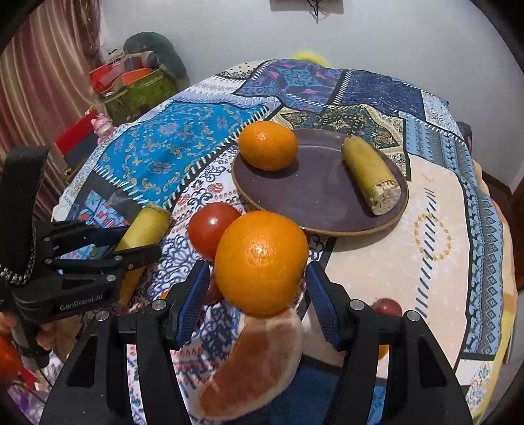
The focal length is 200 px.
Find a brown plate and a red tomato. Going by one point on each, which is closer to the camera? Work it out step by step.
Brown plate: pixel (315, 192), depth ≈ 19.6 cm
Red tomato: pixel (210, 222), depth ≈ 14.7 cm
Compare the depths: 14.7 < 19.6
Closer to the camera: red tomato
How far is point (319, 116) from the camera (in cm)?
31.9
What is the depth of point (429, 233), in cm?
15.0
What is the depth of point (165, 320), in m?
0.070
